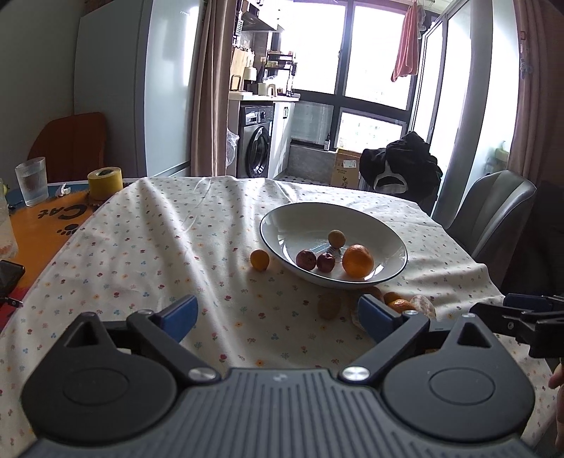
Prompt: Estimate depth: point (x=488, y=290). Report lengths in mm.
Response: 333 mm

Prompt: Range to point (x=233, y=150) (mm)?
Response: 1604 mm

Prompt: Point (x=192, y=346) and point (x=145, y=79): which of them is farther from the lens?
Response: point (x=145, y=79)

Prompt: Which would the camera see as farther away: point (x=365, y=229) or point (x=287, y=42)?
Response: point (x=287, y=42)

